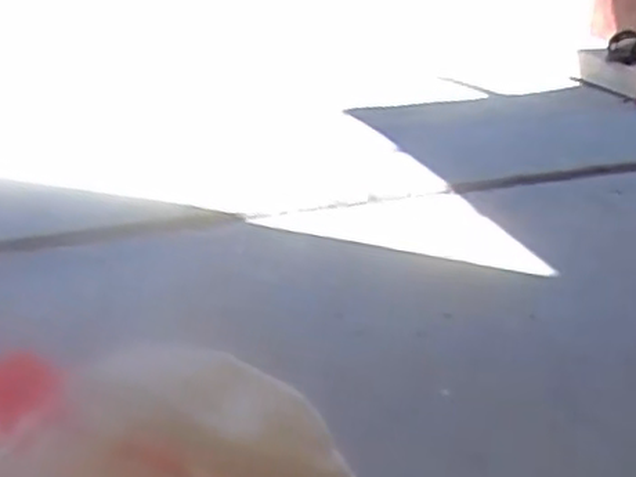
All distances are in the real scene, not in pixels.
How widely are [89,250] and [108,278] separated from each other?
74 millimetres

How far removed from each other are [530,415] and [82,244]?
86.0 cm

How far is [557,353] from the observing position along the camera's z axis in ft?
4.21

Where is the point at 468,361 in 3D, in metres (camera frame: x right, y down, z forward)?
(0.238, 0.195, 1.272)

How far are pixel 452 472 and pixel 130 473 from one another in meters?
0.77

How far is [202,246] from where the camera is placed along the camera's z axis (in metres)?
1.60

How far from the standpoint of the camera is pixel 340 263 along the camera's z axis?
152.5cm

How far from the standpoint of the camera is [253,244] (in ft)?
5.26

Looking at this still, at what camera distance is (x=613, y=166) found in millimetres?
2077

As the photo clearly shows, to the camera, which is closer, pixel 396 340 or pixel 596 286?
pixel 396 340

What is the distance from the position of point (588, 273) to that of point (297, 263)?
1.873ft

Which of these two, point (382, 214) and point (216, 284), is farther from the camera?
point (382, 214)

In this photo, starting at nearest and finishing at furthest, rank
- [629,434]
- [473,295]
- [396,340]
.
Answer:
[629,434] < [396,340] < [473,295]

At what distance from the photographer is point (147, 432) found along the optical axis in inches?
15.72

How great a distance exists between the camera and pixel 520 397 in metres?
1.20

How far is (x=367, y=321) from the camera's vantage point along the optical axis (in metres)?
1.33

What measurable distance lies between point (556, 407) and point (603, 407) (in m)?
0.07

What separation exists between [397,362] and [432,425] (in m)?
0.13

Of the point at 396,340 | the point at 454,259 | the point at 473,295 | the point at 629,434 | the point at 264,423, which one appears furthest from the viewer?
the point at 454,259

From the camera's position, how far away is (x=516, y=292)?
147.1cm

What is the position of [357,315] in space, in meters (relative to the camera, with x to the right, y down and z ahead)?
(0.067, 0.128, 1.346)

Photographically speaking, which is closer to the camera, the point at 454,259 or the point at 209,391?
the point at 209,391

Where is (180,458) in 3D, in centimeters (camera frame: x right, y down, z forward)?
(-6.3, 10.2, 39.3)
